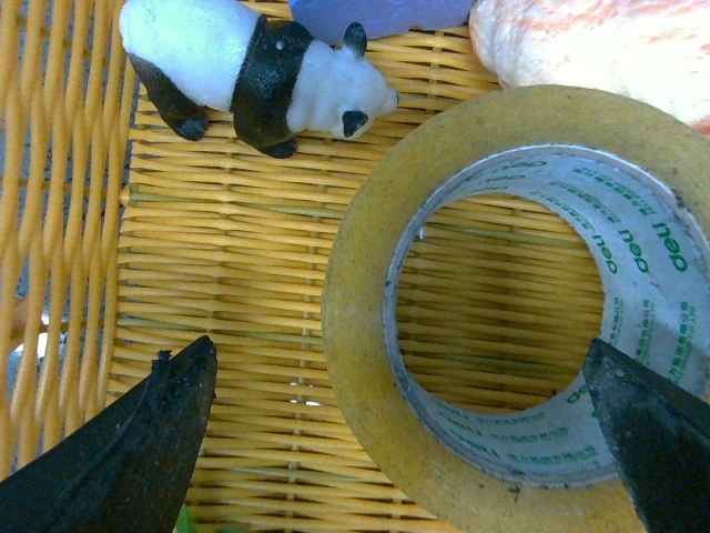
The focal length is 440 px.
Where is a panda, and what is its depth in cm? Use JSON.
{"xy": [201, 54], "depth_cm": 11.4}
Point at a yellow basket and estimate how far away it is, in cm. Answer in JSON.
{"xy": [146, 241], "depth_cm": 15.2}
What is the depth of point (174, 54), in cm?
11.4
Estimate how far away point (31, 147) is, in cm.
12.6
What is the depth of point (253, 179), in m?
0.154
